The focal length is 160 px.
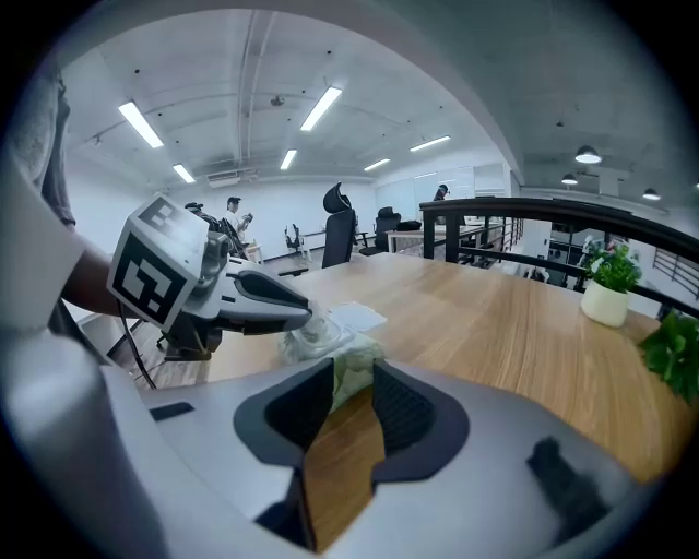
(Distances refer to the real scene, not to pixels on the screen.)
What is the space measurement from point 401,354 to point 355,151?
655.5 cm

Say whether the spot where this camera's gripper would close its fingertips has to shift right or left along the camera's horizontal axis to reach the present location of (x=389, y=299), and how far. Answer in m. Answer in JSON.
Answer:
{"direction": "right", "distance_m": 0.097}

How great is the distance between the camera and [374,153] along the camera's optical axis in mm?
5241

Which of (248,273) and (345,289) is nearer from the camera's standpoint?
(248,273)

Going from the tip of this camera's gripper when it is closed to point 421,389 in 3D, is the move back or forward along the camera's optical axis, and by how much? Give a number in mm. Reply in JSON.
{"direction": "back", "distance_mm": 47}

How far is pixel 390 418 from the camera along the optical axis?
0.239 feet

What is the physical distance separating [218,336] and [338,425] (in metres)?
0.161

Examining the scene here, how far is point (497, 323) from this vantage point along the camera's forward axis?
0.254 metres

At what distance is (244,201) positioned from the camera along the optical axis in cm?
439.3

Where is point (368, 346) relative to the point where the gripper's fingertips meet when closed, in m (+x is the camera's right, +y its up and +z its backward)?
(0.025, -0.027, -0.081)

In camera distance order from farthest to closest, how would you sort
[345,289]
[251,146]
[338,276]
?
[251,146]
[338,276]
[345,289]

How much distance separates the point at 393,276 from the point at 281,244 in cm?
545.0

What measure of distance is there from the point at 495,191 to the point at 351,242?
5.247 m

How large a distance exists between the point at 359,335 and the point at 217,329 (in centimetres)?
16.0

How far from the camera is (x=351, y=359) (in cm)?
17.2

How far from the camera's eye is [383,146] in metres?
4.771

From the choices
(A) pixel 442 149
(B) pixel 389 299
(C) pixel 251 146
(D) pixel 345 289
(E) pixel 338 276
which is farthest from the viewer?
(A) pixel 442 149

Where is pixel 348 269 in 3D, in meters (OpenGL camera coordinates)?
(-0.019, 0.044, -0.697)

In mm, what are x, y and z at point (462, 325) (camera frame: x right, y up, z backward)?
(205, -87, -272)

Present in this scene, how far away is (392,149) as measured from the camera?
195.07 inches

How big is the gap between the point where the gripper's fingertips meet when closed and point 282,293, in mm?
123

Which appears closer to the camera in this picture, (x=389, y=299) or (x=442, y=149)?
(x=389, y=299)

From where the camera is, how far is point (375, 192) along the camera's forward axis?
19.963 feet

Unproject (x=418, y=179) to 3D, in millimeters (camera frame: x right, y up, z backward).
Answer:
(2233, 3425, -4936)

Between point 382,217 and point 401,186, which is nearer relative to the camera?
point 382,217

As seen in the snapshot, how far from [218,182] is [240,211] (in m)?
1.124

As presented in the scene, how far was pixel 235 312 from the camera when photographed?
0.126 metres
